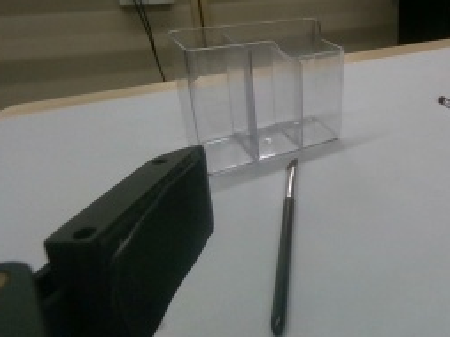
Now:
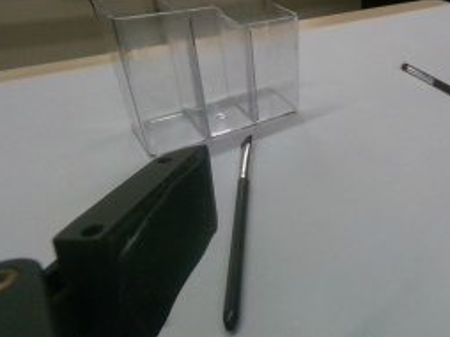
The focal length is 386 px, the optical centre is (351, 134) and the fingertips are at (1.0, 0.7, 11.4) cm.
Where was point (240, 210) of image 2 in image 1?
[286, 227]
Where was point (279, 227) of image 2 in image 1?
[321, 244]
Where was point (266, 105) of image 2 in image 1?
[310, 132]
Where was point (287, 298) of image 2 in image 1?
[330, 310]
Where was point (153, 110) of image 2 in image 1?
[208, 133]
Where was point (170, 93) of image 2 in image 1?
[225, 117]
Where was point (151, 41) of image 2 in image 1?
[214, 70]
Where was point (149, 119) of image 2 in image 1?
[204, 141]
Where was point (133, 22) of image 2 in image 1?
[201, 53]
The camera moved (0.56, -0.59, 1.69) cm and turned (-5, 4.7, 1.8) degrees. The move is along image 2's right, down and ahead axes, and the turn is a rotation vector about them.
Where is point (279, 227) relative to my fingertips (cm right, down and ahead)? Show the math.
Same point in image 1: (321, 244)
Lens distortion: small
Corrected for the turn = (321, 244) rotated by (5, -4.7, -1.8) degrees = (293, 211)
Disparity in y = 211 - 227 = -16 px
Pixels from centre = 211 - 134 = 77 px
Depth = (focal length · move down - pixels from centre · move ahead) / disparity = (386 · (-0.59) - 77 · 1.69) / (-16) = (-227.74 - 130.13) / (-16) = -357.87 / (-16) = 22.4 cm
Right of the camera = (x - centre x) · depth / focal length = (279 - 351) · 22.4 / 386 = -4.2 cm
Down from the camera = (y - centre y) · depth / focal length = (227 - 134) · 22.4 / 386 = 5.4 cm
Offset = (right, down, depth) - fingertips = (-4.2, 5.4, 22.4) - (1.0, 0.7, 11.4) = (-5.2, 4.7, 11.0) cm
Between the fingers? no
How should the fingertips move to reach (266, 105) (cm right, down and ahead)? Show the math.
Same point in image 1: (310, 132)
Lens distortion: small
Corrected for the turn = (310, 132) rotated by (5, -4.7, -1.8) degrees = (277, 100)
Disparity in x = 277 - 266 = 11 px
Pixels from centre = 277 - 351 = -74 px
Depth = (focal length · move right - pixels from centre · move ahead) / disparity = (386 · 0.56 - (-74) · 1.69) / 11 = (216.16 - (-125.06)) / 11 = 341.22 / 11 = 31.0 cm
Right of the camera = (x - centre x) · depth / focal length = (266 - 351) · 31.0 / 386 = -6.8 cm
Down from the camera = (y - centre y) · depth / focal length = (105 - 134) · 31.0 / 386 = -2.3 cm
Offset = (right, down, depth) - fingertips = (-6.8, -2.3, 31.0) - (1.0, 0.7, 11.4) = (-7.8, -3.0, 19.6) cm
Between the fingers? no
